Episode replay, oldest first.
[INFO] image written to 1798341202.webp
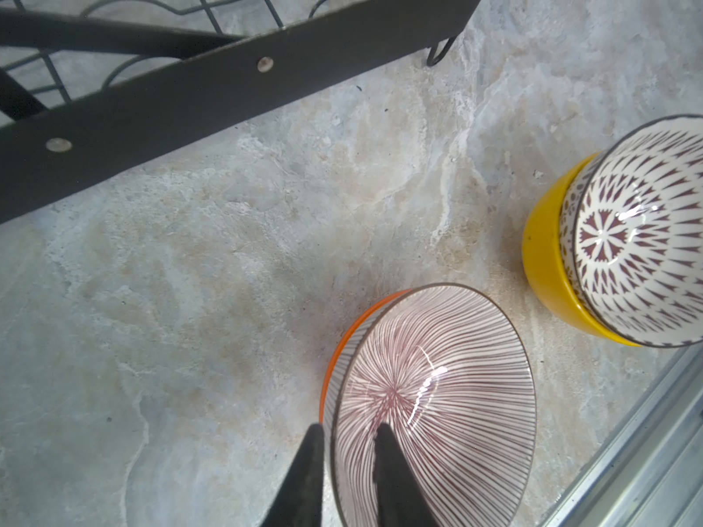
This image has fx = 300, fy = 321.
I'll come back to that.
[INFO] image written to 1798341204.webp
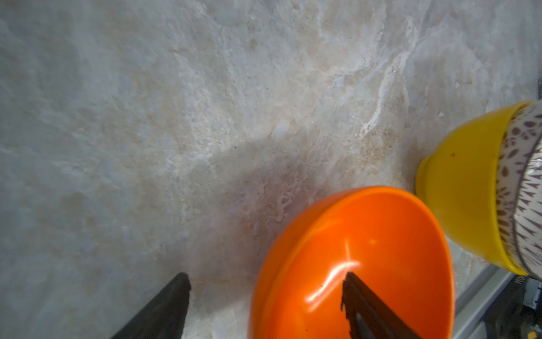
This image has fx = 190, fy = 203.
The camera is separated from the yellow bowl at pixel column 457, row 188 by 129 millimeters.
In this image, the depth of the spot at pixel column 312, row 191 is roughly 134 millimeters.
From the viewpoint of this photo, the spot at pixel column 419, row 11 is 176 millimeters away.
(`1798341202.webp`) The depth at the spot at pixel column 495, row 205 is 231 millimeters.
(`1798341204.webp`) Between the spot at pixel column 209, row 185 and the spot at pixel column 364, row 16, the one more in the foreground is the spot at pixel column 209, row 185.
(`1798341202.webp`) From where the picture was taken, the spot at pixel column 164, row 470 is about 167 millimeters away.
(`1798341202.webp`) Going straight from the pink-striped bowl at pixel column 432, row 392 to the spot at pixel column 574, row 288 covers 96 millimeters.
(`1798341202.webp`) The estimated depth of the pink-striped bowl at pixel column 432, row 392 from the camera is 166 millimeters.
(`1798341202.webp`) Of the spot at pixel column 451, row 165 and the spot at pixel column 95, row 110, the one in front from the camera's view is the spot at pixel column 95, row 110.
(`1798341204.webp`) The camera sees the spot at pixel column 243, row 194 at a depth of 116 millimeters.
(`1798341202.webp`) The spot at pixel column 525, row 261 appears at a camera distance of 204 millimeters.
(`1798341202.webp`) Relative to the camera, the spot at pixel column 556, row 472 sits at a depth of 213 millimeters.
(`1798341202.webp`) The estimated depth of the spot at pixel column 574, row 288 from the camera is 164 millimeters.
